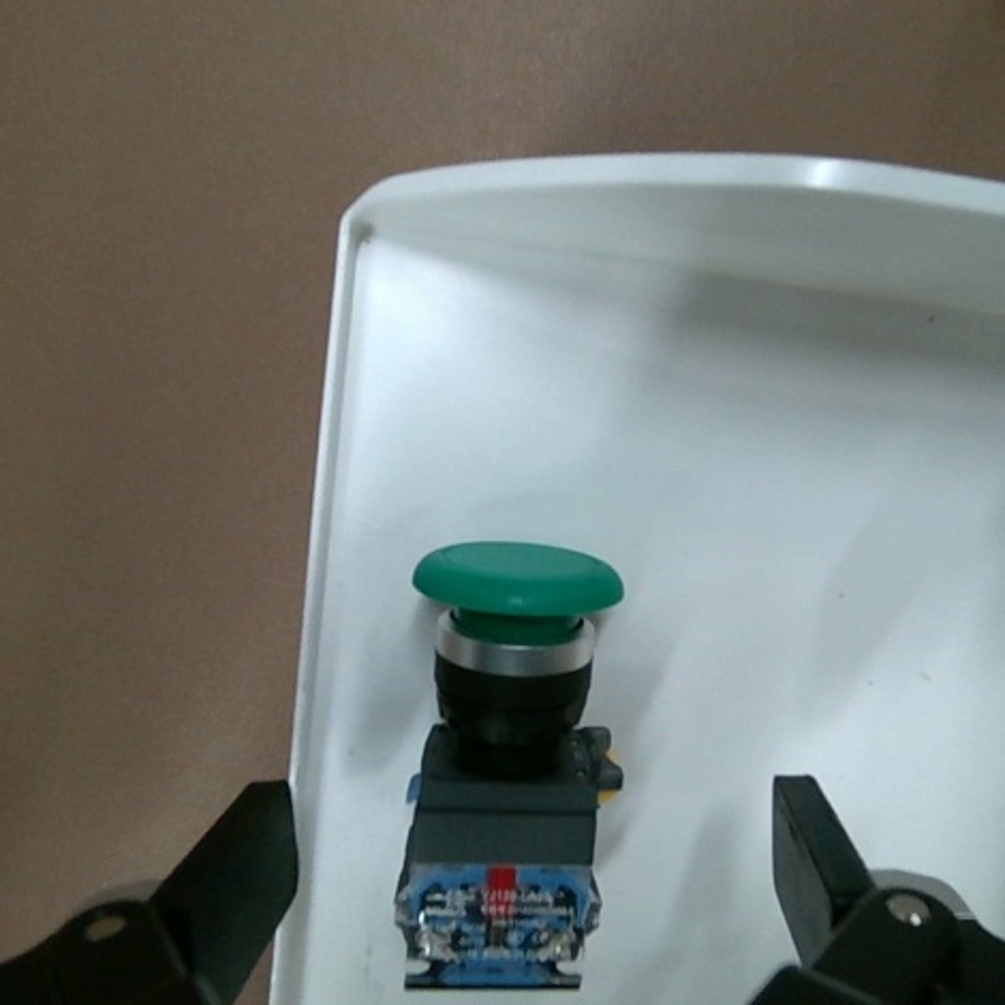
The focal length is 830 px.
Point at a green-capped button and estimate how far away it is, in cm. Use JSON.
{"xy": [524, 593], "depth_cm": 15.0}
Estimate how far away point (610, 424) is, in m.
0.17
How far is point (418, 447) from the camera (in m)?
0.17
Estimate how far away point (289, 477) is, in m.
0.24
